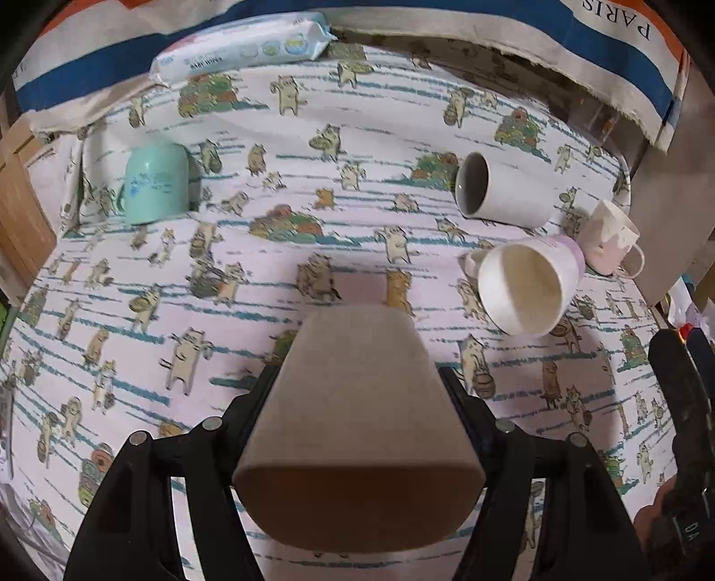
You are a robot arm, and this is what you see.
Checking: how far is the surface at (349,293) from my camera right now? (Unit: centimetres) ~21.9 centimetres
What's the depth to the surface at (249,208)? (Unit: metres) ~0.276 metres
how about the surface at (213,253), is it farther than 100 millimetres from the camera yes
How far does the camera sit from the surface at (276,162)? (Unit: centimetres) ~31.2 centimetres
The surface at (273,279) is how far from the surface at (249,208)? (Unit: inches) ~4.5 inches
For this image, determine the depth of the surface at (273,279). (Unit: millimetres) ~220 millimetres
